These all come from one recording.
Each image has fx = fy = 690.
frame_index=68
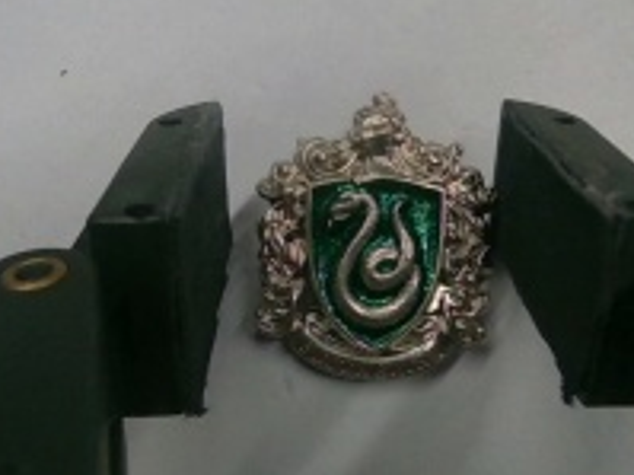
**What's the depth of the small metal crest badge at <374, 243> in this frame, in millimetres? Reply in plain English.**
Around 97 mm.

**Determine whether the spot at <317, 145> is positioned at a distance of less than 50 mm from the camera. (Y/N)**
N

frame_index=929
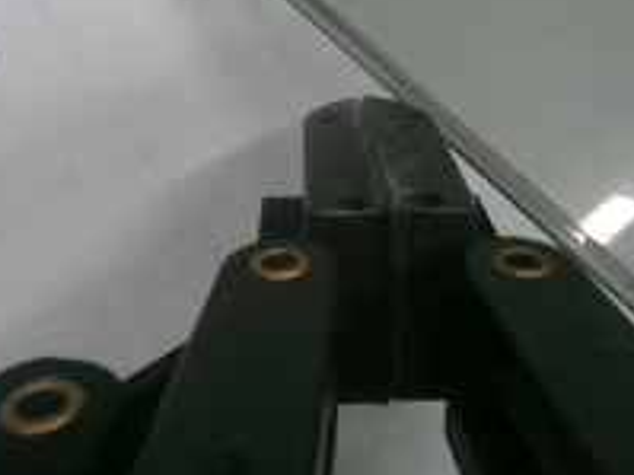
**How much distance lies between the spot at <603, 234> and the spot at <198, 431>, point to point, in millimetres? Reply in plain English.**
Looks like 96 mm.

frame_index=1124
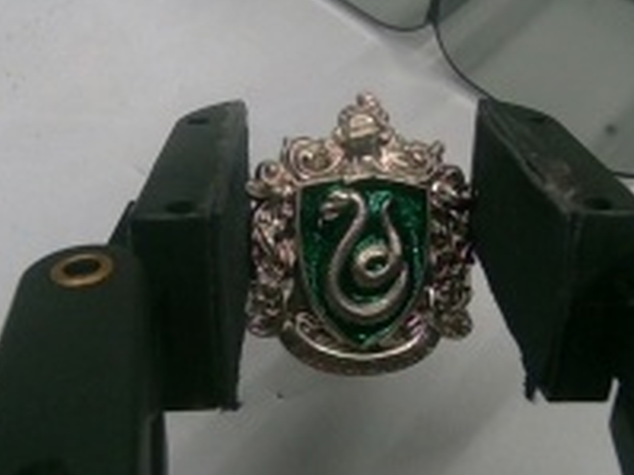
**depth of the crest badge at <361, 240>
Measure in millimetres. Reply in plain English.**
It's 96 mm away.

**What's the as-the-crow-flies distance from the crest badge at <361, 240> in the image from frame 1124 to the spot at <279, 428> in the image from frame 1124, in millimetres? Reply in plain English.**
Straight line: 43 mm.

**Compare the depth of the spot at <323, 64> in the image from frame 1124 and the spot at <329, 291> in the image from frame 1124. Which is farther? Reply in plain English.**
The more distant is the spot at <323, 64> in the image from frame 1124.

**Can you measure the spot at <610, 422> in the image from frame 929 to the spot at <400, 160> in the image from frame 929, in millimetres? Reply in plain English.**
I'd say 47 mm.

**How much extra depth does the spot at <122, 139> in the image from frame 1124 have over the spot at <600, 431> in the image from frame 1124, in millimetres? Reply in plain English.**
My estimate is 23 mm.

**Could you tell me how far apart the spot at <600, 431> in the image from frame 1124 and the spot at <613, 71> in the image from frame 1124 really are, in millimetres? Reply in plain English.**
I get 89 mm.

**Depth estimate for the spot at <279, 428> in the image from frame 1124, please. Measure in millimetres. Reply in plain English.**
Somewhere near 121 mm.

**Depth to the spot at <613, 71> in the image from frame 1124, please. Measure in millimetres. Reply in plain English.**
167 mm.

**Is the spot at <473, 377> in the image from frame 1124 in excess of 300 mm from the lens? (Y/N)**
N

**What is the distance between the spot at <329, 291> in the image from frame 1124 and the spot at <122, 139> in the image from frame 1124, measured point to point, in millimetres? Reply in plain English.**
Somewhere around 73 mm.

